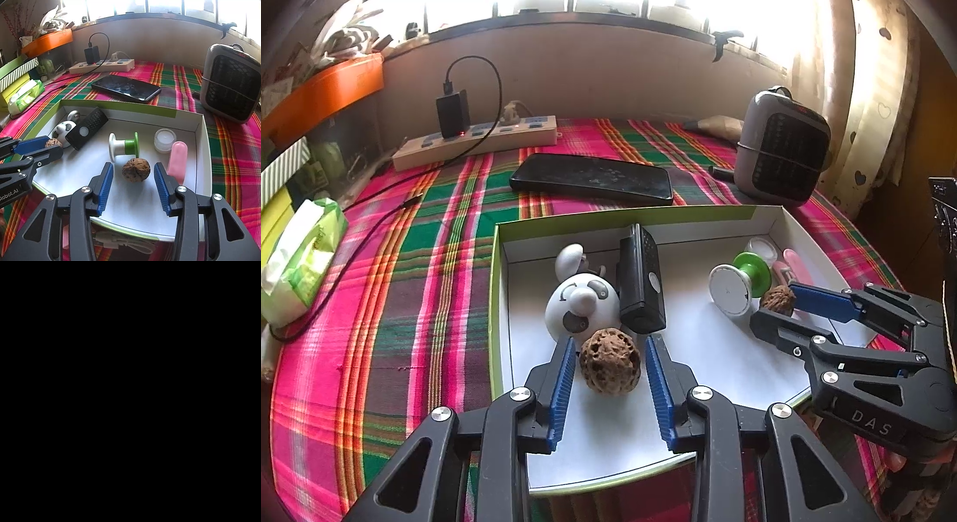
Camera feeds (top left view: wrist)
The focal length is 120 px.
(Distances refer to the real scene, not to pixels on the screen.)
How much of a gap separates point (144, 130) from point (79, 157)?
0.10 metres

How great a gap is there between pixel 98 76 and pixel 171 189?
0.37 metres

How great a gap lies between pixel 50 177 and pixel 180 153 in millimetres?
164

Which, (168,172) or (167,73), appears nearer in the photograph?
(168,172)

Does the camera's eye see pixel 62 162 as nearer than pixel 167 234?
No

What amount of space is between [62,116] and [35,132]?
6.8cm

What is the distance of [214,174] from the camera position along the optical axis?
121 mm

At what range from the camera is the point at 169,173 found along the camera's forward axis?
109 millimetres

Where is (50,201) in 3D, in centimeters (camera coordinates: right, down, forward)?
(-5.3, 4.5, 5.8)

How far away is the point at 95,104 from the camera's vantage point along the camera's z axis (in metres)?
0.19

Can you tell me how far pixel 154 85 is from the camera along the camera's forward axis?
258 mm

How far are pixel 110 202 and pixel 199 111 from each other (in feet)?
0.69

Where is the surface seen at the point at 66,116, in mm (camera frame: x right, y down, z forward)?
(-125, -28, 217)

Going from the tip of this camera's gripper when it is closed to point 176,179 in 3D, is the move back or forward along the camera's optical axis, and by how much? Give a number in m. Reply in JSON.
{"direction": "back", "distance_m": 0.023}

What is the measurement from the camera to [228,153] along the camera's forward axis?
0.454 ft

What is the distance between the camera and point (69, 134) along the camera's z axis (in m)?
0.15

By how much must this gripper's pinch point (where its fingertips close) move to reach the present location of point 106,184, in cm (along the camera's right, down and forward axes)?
(-2.2, 0.1, -3.9)

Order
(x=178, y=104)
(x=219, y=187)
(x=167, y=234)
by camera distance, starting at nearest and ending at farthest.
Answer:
1. (x=167, y=234)
2. (x=219, y=187)
3. (x=178, y=104)

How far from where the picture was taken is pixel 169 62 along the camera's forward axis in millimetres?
424

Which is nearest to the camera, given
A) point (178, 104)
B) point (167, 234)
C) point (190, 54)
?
point (167, 234)

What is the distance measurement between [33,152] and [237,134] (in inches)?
11.96

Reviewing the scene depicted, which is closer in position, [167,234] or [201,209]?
[201,209]

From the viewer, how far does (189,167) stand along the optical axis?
130 mm

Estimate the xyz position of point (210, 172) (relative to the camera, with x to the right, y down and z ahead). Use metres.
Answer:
(0.072, 0.037, 0.089)

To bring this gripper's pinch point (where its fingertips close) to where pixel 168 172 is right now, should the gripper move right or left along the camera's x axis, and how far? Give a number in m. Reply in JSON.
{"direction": "right", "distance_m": 0.033}

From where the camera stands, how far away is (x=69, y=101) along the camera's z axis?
0.20 m

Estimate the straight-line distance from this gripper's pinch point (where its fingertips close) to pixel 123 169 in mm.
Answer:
18
